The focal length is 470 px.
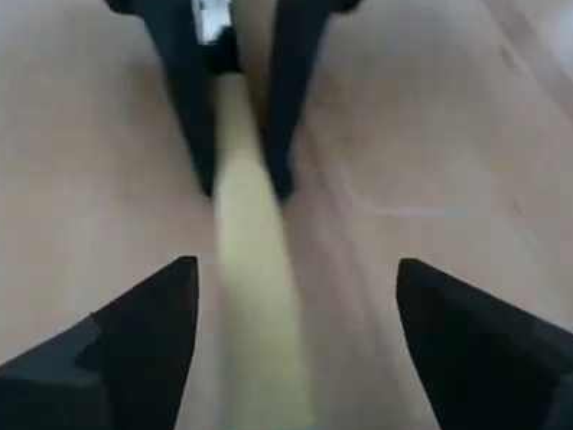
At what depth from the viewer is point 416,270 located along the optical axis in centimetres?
10.0

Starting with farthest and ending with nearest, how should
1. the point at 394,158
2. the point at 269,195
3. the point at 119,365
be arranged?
the point at 394,158, the point at 269,195, the point at 119,365

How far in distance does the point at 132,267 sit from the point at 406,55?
13.1 centimetres

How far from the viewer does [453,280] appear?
9.5cm

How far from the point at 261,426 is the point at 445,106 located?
12.7 centimetres

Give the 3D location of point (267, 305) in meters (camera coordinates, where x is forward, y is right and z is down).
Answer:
(0.110, -0.004, 0.021)

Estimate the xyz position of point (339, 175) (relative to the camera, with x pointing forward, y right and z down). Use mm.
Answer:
(150, 17, -13)

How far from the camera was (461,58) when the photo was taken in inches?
7.37

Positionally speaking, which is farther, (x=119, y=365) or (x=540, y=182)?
(x=540, y=182)

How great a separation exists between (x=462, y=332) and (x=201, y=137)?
0.081 metres

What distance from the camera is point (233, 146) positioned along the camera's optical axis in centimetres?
13.7

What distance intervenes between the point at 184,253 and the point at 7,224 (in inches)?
1.99

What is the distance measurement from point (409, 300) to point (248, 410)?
4.1 cm

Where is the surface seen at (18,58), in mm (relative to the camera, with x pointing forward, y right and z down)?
(160, -96, -56)

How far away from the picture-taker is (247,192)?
12.6 cm

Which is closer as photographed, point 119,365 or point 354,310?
point 119,365

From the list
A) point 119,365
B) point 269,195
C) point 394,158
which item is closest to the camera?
point 119,365

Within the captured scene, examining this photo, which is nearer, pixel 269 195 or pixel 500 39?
pixel 269 195

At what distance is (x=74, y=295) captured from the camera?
120 millimetres

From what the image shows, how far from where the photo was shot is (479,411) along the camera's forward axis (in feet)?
0.258

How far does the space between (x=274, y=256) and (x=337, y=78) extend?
85 mm

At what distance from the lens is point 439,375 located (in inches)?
3.56

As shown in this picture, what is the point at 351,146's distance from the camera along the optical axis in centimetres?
15.7
